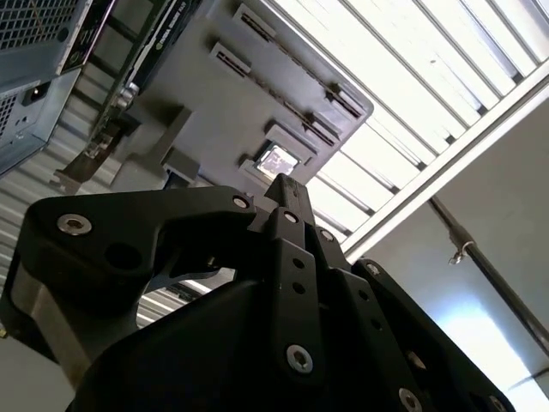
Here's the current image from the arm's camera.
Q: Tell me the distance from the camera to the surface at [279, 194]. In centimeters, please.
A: approximately 14.4 cm
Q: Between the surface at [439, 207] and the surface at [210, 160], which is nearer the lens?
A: the surface at [210, 160]
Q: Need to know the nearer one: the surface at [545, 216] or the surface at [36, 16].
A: the surface at [36, 16]
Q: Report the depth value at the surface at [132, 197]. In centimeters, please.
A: approximately 8.9 cm
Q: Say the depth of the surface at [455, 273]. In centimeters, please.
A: approximately 159.7 cm
